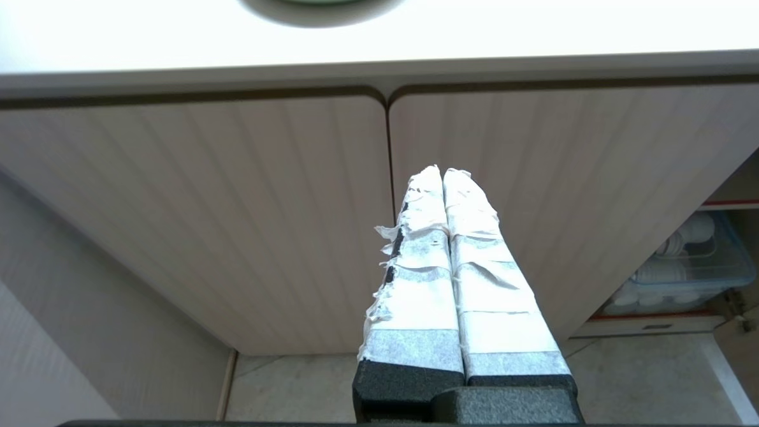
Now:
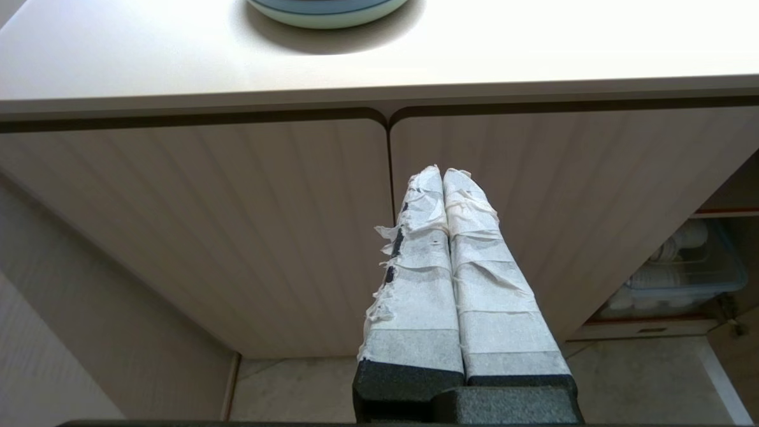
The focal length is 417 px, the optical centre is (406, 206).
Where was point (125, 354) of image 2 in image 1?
[118, 349]
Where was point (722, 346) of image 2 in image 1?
[729, 343]
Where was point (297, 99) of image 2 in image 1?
[292, 76]
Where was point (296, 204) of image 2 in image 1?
[292, 191]
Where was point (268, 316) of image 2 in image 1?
[265, 311]
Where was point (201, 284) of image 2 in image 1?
[196, 277]
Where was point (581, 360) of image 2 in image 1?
[584, 357]
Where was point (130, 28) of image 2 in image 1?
[119, 5]
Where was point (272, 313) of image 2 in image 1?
[269, 308]
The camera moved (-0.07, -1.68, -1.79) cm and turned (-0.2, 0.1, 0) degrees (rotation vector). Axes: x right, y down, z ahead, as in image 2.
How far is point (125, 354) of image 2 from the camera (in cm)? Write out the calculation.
In image 1: (118, 349)
Lens distortion: small
Corrected for the turn = (118, 349) rotated by (0.2, -0.1, 0) degrees = (117, 348)
Shift in x = 117 - 125 = -8 px, too small to triangulate
Depth by eye ≈ 70.5 cm
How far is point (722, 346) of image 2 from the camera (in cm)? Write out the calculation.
In image 1: (729, 343)
Lens distortion: small
Corrected for the turn = (729, 343) rotated by (0.2, -0.1, 0) degrees = (727, 341)
Shift in x = 727 - 722 = 5 px, too small to triangulate
Depth by eye ≈ 104.8 cm
